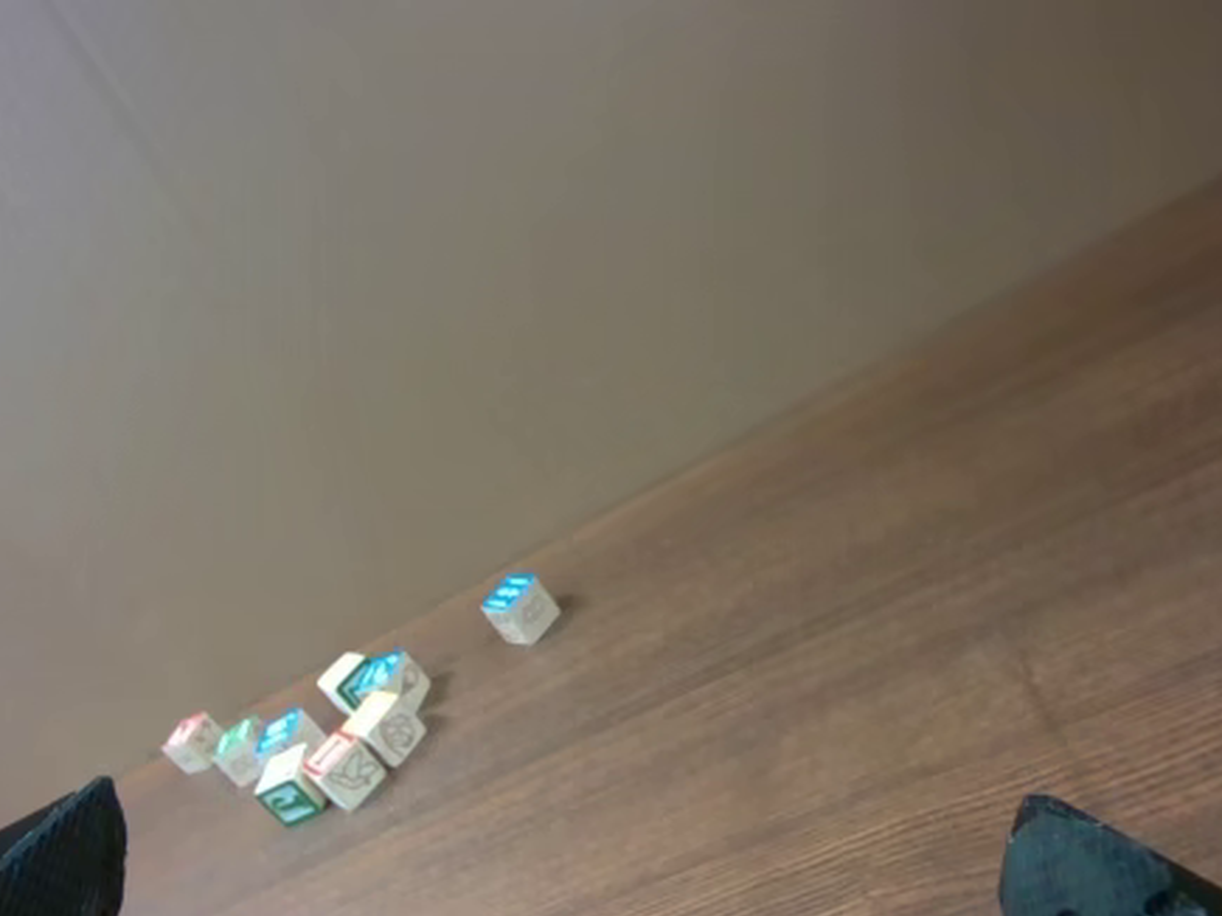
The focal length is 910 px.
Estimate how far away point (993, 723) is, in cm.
31.2
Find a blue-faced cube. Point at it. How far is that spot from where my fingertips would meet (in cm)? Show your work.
Where the fingertips would meet: pixel (562, 837), depth ~ 9.5 cm
Blue-faced cube: pixel (296, 802), depth ~ 52.5 cm
Forward = object depth - fingertip depth = 52.5 - 9.5 = 43.0 cm
Right of the fingertips ~ -15.5 cm
Down from the fingertips ~ 13.8 cm
Total distance = sqrt(forward**2 + right**2 + down**2) = sqrt(43.0**2 + (-15.5)**2 + 13.8**2) = 47.7 cm
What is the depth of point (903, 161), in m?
0.549
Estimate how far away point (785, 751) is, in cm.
35.7
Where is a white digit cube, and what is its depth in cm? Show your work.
Pixel: (344, 771)
Edge pixels: (321, 747), (369, 794)
Size in the image = sqrt((369 - 321)**2 + (794 - 747)**2) = 67 px
Real size ~ 3.8 cm
Depth = focal length * real size / size in the image = 910 * 3.8 / 67 = 51.6 cm
